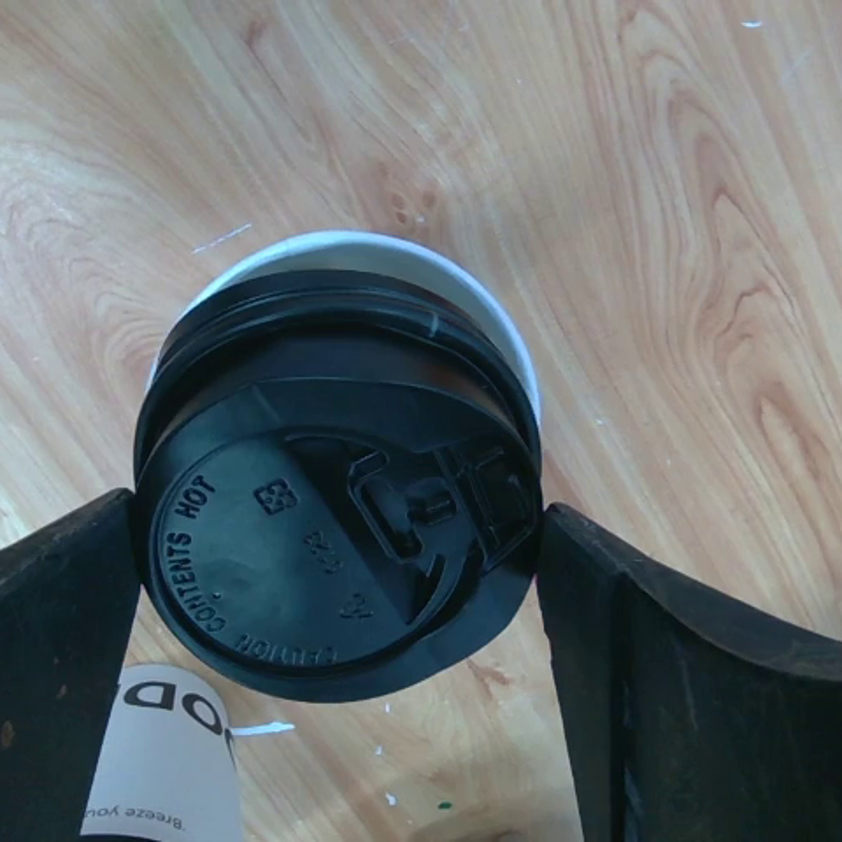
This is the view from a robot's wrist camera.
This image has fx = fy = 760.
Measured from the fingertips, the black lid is 17mm away.
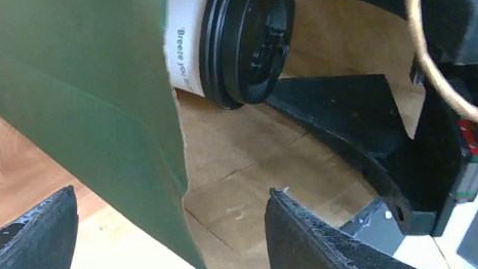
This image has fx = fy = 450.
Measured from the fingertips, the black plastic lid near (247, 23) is 110mm away.
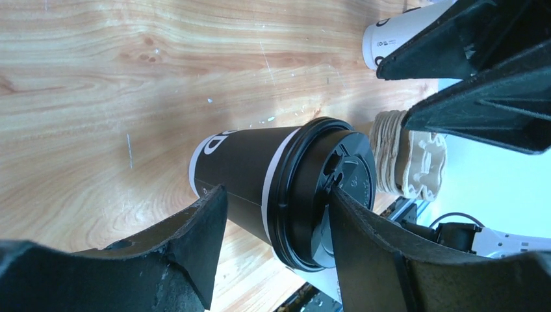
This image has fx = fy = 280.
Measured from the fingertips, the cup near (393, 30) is 308mm away.
